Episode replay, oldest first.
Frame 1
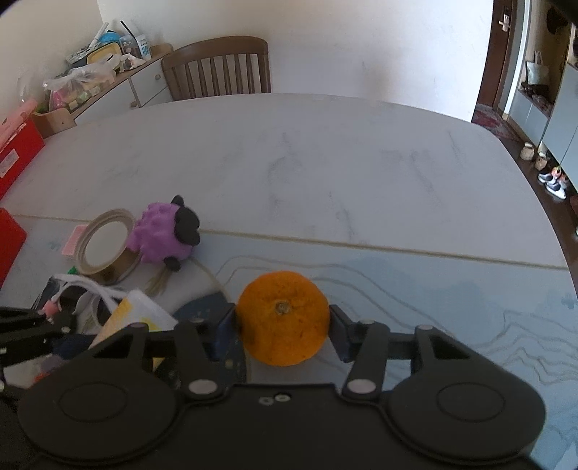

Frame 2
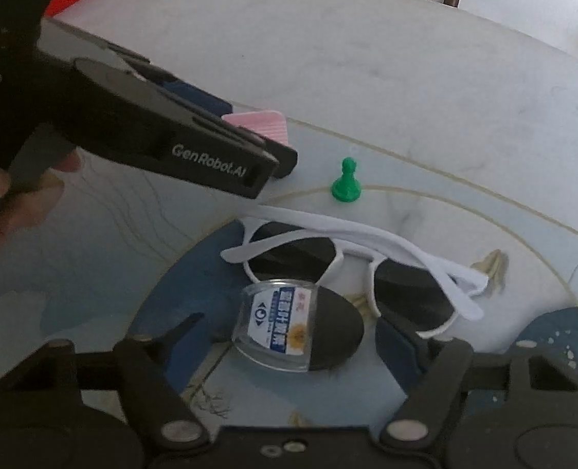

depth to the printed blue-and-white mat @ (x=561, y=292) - 6.6 inches.
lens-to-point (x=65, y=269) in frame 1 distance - 8.8 inches.
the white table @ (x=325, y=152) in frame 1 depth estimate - 11.1 inches.
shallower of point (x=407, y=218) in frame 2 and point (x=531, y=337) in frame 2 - Point (x=531, y=337) in frame 2.
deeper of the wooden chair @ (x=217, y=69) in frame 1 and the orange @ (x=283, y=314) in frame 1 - The wooden chair.
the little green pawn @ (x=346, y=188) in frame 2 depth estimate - 8.0 inches.
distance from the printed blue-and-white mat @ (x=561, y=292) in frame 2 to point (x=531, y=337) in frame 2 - 1.4 inches.
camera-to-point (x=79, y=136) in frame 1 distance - 17.6 inches.
